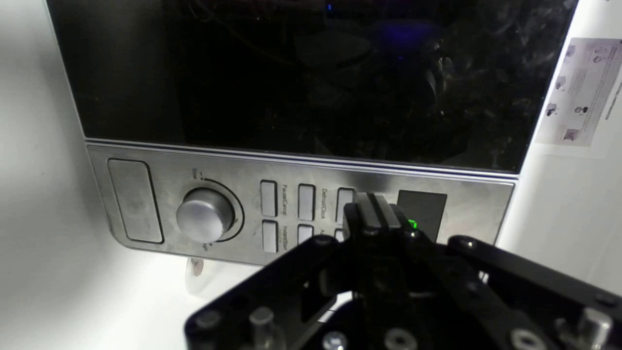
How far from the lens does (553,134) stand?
0.58 meters

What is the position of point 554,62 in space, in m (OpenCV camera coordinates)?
(0.100, -0.047, 0.147)

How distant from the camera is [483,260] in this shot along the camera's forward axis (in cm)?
11.2

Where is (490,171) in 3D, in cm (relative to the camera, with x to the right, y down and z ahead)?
(8.6, -0.2, 17.1)

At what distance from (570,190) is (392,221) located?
2.103 ft

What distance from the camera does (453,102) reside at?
16.1 cm

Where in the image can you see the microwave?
(292, 102)

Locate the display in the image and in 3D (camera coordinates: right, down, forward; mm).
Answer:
(423, 204), at (58, 15, 184)

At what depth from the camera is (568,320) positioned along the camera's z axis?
0.10m

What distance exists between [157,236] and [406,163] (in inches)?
6.24

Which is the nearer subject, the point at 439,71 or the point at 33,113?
the point at 439,71

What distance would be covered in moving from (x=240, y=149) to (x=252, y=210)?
37 millimetres

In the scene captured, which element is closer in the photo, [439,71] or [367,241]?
[367,241]

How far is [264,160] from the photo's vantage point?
18.9 centimetres

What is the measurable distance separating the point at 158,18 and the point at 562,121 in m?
0.63

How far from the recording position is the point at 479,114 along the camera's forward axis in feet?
0.53

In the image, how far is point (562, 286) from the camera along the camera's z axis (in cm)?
9.8

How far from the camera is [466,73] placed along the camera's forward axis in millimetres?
155

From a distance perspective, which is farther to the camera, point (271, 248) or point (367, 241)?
point (271, 248)
